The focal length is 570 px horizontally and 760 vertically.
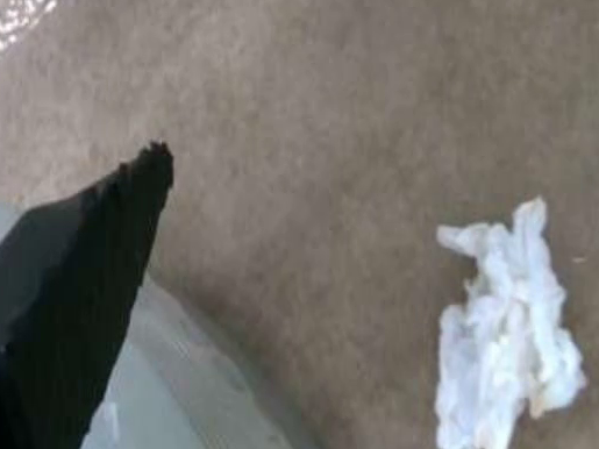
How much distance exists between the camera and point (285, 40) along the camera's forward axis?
1.288 feet

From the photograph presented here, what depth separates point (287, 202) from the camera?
38.3cm

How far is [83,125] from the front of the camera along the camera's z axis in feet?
1.63

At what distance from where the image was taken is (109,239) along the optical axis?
0.10 m

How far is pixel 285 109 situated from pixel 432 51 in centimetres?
11.2

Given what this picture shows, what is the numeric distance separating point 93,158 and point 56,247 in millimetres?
418

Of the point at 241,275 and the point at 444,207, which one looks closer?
the point at 444,207

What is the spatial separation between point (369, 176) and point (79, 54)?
299 mm

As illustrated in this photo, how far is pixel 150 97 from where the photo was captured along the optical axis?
18.15 inches

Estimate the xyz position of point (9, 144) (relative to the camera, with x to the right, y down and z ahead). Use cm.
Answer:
(-26.2, -5.6, 54.1)

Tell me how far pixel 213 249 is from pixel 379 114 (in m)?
0.14

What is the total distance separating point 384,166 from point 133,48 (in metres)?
0.25

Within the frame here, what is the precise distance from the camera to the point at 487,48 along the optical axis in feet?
0.99

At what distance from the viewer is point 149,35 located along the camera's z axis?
1.539 feet

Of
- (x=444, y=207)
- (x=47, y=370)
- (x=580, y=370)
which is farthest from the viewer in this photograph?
(x=444, y=207)

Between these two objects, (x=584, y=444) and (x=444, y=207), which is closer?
(x=584, y=444)

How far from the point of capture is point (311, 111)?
37.8 cm

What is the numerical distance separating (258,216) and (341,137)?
7.3cm

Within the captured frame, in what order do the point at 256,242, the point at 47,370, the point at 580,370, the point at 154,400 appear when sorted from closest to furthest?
the point at 47,370 < the point at 154,400 < the point at 580,370 < the point at 256,242

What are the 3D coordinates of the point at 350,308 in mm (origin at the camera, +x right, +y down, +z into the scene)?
(32, 38, 351)

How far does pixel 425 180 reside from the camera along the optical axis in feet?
1.08

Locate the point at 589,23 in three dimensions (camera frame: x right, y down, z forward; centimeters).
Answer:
(15.1, -7.8, 27.6)

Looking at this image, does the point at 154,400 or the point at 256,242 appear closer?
the point at 154,400
